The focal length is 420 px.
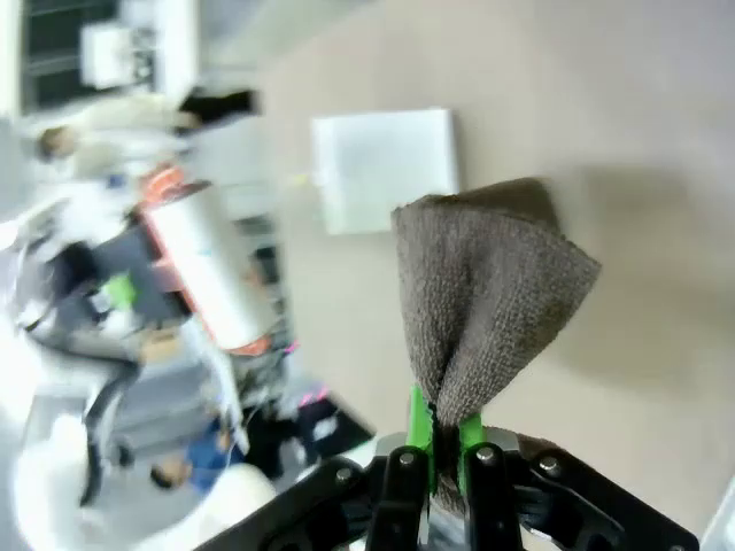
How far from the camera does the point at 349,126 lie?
0.346 metres

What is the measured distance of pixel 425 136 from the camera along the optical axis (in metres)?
0.346

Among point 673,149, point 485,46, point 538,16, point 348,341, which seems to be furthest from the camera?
point 348,341

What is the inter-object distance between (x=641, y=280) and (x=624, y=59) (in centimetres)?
14.6

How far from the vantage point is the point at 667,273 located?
0.714 ft

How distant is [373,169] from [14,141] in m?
4.990

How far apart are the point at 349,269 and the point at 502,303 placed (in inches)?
17.91

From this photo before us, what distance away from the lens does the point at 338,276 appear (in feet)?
1.968

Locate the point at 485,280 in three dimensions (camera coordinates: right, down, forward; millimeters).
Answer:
(36, -2, 119)

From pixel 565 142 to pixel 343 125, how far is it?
18.4 cm

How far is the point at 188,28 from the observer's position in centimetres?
114.9

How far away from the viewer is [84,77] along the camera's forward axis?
347.9cm

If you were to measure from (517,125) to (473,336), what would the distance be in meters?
0.239

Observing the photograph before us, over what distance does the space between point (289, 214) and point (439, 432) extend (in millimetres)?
618

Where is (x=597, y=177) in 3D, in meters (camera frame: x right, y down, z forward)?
(0.160, -0.075, 0.246)

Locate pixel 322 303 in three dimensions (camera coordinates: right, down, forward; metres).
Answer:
(-0.063, 0.025, 0.670)

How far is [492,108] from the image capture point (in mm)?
305

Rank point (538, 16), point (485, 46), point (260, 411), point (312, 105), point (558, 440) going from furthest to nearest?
point (260, 411) > point (312, 105) > point (558, 440) > point (485, 46) > point (538, 16)

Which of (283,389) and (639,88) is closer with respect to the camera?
(639,88)

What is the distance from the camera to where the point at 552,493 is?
0.249 ft

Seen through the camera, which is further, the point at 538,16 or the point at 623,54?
the point at 538,16

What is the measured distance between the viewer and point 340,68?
460 millimetres

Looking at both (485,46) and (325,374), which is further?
(325,374)
